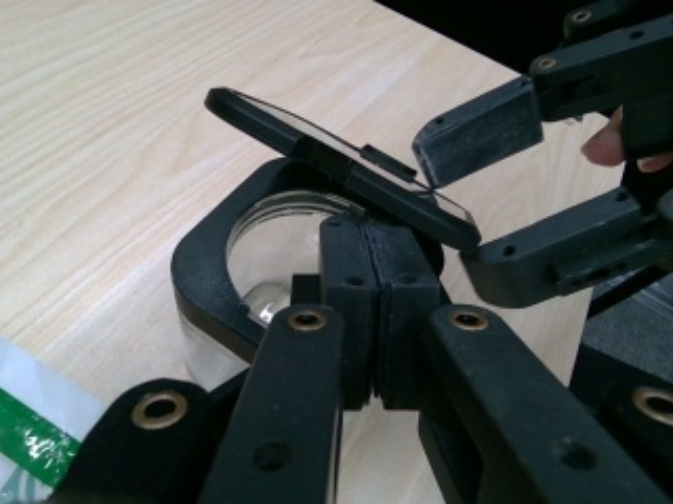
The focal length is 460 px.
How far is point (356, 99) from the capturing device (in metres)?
0.342

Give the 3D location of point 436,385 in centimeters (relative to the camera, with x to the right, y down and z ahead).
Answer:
(1.7, 2.2, 7.6)

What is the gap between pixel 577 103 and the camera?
14.5 centimetres

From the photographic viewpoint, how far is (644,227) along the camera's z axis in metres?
0.113

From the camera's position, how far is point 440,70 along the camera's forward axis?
1.292 ft

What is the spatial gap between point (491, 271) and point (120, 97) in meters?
0.269

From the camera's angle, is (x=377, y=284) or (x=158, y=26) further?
(x=158, y=26)

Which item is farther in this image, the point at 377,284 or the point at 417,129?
the point at 417,129

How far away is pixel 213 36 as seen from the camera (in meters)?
0.352

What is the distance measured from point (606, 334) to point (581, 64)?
44.93 inches

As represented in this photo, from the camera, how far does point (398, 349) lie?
83 millimetres

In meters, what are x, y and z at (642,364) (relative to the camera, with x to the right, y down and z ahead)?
(0.710, 0.261, 1.060)

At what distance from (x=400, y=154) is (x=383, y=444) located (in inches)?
7.60

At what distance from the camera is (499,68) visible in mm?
416

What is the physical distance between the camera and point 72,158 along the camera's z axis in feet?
0.832

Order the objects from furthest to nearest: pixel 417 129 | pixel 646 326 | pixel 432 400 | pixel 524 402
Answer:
pixel 646 326 → pixel 417 129 → pixel 432 400 → pixel 524 402

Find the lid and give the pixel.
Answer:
[327, 148]

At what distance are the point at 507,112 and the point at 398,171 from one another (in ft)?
0.124
